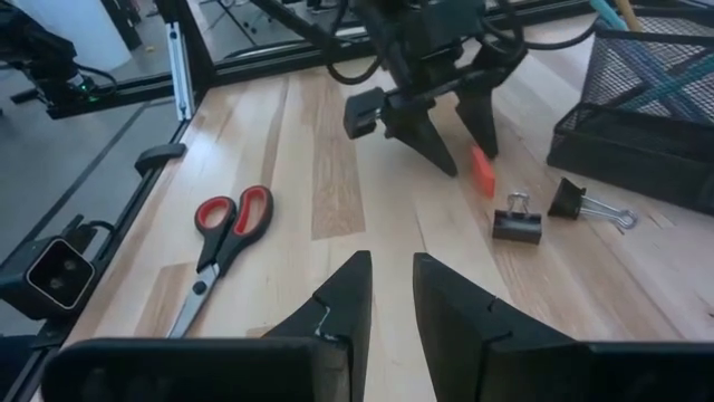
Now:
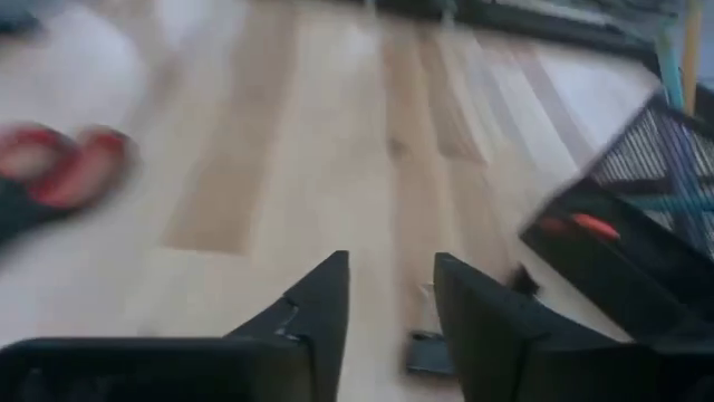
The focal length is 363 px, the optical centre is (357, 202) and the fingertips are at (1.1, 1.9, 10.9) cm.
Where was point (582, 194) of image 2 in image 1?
[584, 115]
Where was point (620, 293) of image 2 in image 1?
[643, 172]
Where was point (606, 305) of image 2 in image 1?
[635, 187]
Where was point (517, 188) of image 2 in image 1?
[543, 130]
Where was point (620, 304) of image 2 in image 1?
[647, 181]
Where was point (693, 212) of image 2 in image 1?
[671, 93]
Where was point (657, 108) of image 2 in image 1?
[607, 35]
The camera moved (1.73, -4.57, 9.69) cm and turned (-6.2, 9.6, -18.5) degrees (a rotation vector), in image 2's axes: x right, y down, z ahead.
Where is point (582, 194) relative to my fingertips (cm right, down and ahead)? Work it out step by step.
In image 1: (584, 115)
Lens distortion: small
With the camera's turn undone = (584, 115) rotated by (6.2, -9.6, 18.5) degrees = (531, 146)
Parallax in x = 531 − 582 = -51 px
Pixels from centre = 531 − 357 = 174 px
Depth = (focal length × move right − pixels from centre × move ahead) ÷ parallax = (363 × 1.73 − 174 × 9.69) ÷ (-51) = (627.99 − 1686.06) ÷ (-51) = -1058.07 ÷ (-51) = 20.7 cm
Right of the camera = (x − centre x) × depth ÷ focal length = (582 − 357) × 20.7 ÷ 363 = 12.8 cm
Down from the camera = (y − centre y) × depth ÷ focal length = (194 − 202) × 20.7 ÷ 363 = -0.5 cm
Offset = (right, down, depth) − fingertips = (12.8, -0.5, 20.7) − (1.1, 1.9, 10.9) = (11.7, -2.4, 9.8) cm
Would closing now pinch that exact spot? no
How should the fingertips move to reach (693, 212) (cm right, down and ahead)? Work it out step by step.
In image 1: (671, 93)
Lens distortion: small
With the camera's turn undone = (671, 93) rotated by (6.2, -9.6, 18.5) degrees = (605, 153)
Parallax in x = 605 − 693 = -88 px
Pixels from centre = 605 − 357 = 248 px
Depth = (focal length × move right − pixels from centre × move ahead) ÷ parallax = (363 × 1.73 − 248 × 9.69) ÷ (-88) = (627.99 − 2403.12) ÷ (-88) = -1775.13 ÷ (-88) = 20.2 cm
Right of the camera ≈ 18.9 cm
Down from the camera ≈ 0.6 cm
Offset = (right, down, depth) − fingertips = (18.9, 0.6, 20.2) − (1.1, 1.9, 10.9) = (17.8, -1.3, 9.3) cm
Would closing now pinch that exact spot? no
